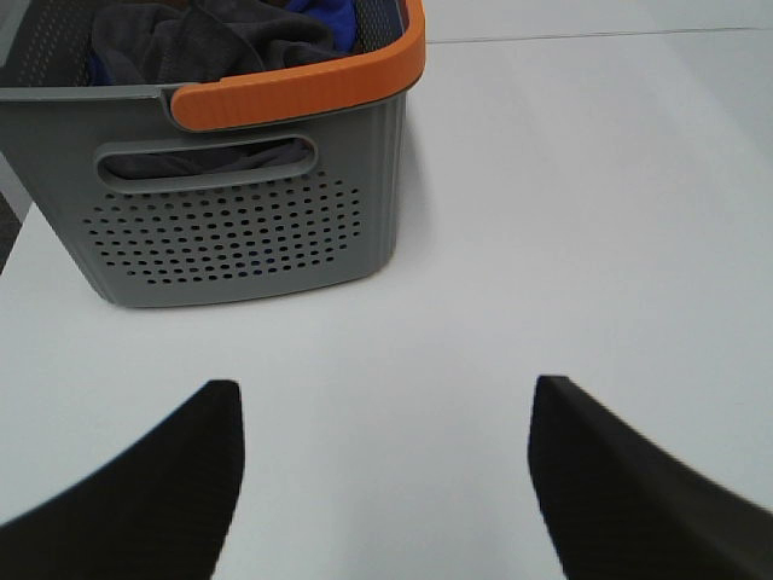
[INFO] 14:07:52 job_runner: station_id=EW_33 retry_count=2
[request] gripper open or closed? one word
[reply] Open
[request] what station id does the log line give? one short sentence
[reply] The station id is EW_33.
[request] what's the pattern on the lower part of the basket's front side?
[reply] Rows of small holes
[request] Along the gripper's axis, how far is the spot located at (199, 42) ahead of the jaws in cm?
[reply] Roughly 38.0 cm.
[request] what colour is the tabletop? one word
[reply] White
